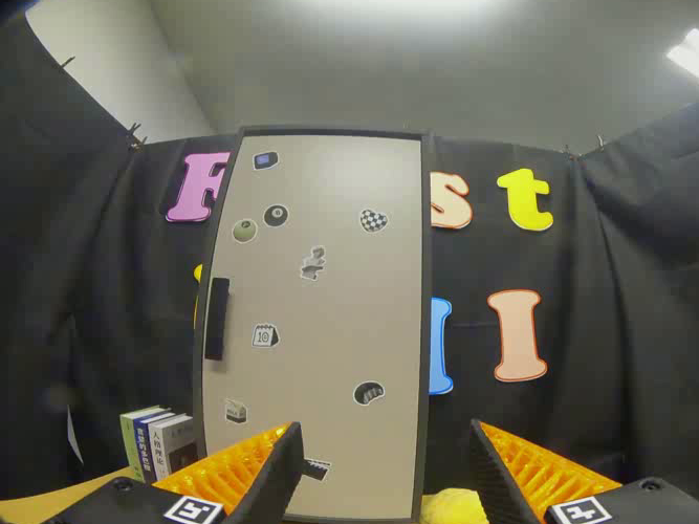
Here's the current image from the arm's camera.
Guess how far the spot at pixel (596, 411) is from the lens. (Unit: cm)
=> 67.3 cm
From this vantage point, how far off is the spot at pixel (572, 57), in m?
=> 1.381 m
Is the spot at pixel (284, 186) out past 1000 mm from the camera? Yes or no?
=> no
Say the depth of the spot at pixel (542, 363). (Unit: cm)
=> 79.6 cm
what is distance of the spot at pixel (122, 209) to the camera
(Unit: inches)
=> 41.0 in
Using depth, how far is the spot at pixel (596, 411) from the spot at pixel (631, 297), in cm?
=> 38.1 cm
